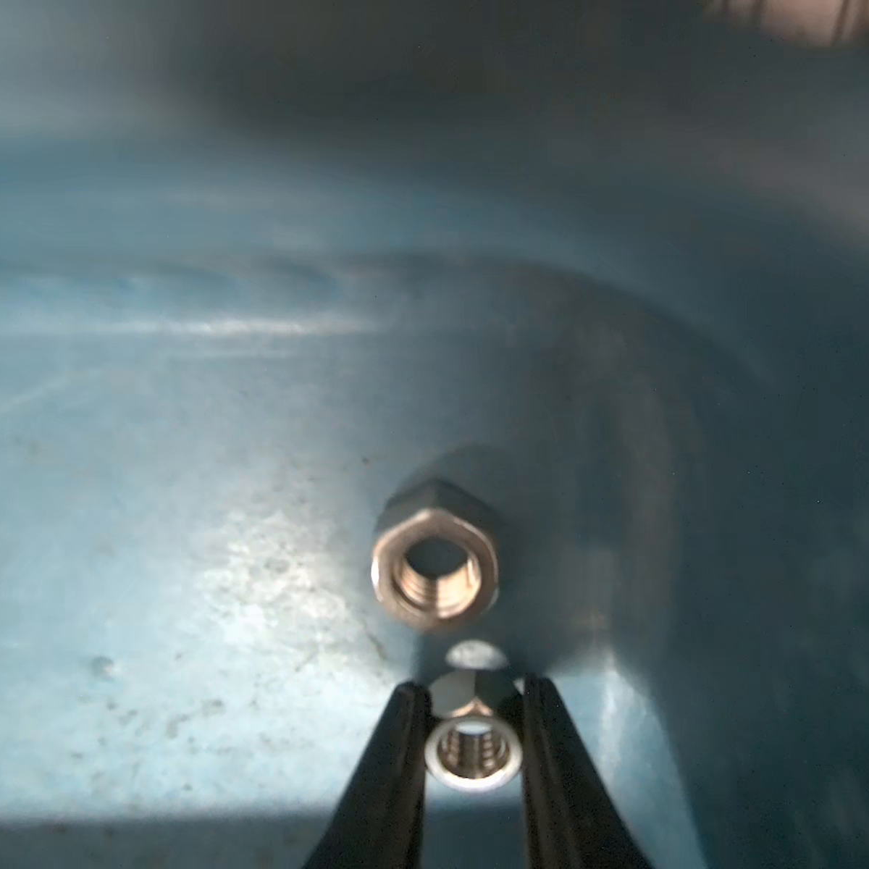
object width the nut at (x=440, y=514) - 0.02 metres.
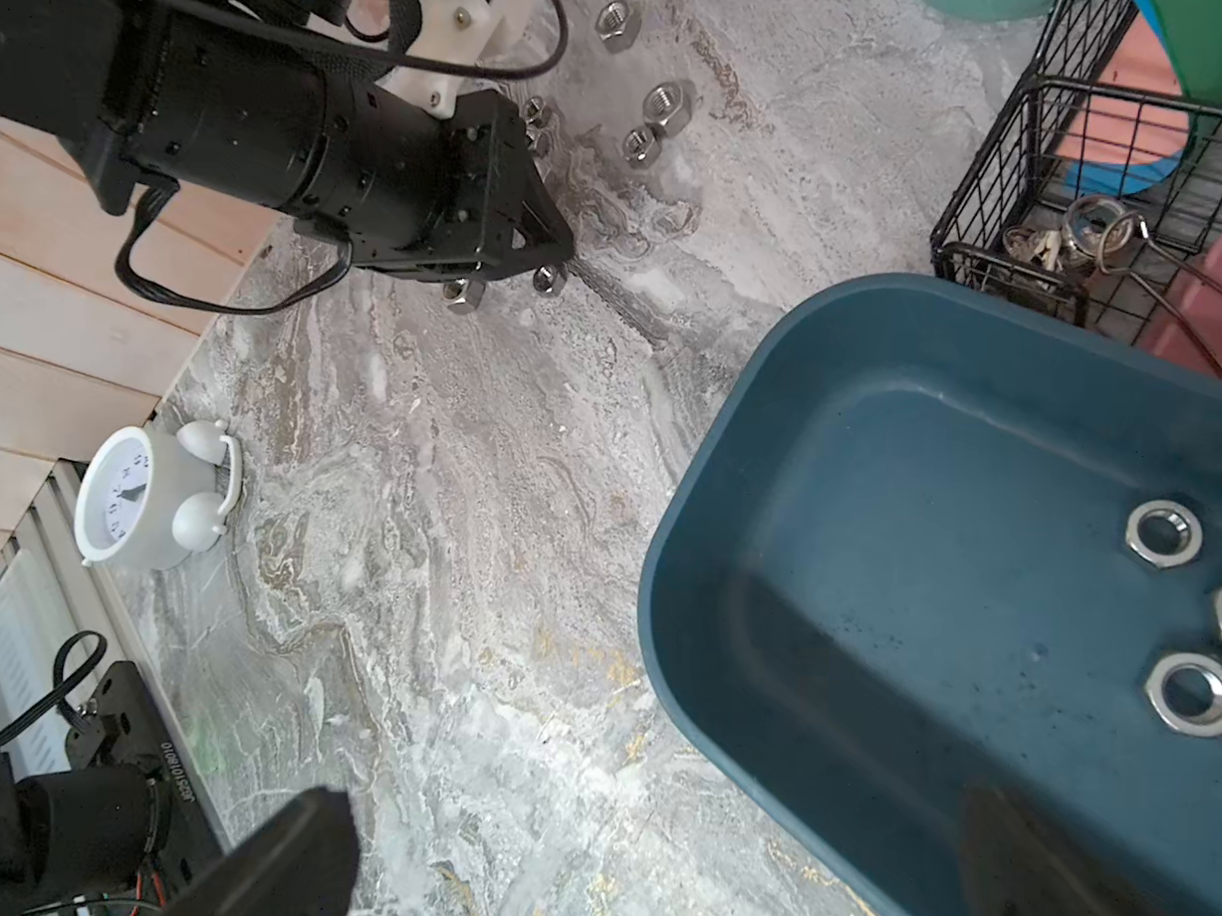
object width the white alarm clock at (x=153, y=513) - 0.12 metres.
